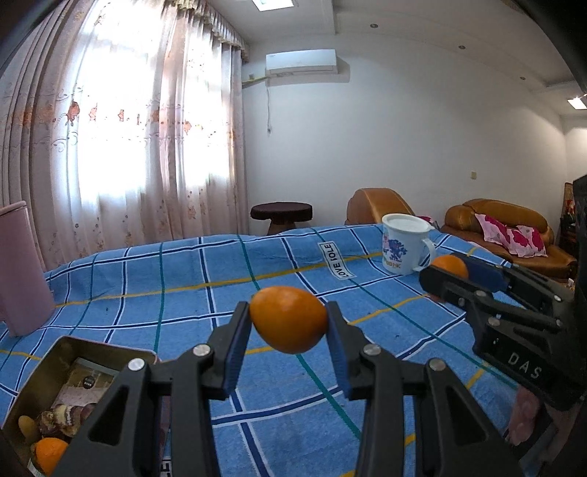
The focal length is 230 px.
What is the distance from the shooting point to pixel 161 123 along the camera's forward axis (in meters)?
1.088

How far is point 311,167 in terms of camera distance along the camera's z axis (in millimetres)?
2378

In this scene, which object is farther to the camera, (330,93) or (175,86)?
(330,93)

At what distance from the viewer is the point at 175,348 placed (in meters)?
0.218

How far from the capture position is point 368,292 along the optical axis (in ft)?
1.098

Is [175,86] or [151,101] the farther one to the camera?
[175,86]

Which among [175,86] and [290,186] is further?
[290,186]

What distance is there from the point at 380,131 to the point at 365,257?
7.550 ft

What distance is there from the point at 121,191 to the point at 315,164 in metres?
1.975

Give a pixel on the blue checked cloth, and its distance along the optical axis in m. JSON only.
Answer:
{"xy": [183, 272], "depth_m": 0.356}

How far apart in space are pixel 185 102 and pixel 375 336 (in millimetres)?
1864

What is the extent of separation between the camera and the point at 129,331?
0.770 feet

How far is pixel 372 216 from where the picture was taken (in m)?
1.297

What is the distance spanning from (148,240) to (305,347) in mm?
1424

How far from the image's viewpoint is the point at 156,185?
1.167 m

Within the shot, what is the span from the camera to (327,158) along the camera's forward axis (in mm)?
2313

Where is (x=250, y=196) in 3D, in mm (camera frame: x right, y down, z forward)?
(-441, -645, 2594)

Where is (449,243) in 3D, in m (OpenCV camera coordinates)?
(0.351, -0.017, 0.393)
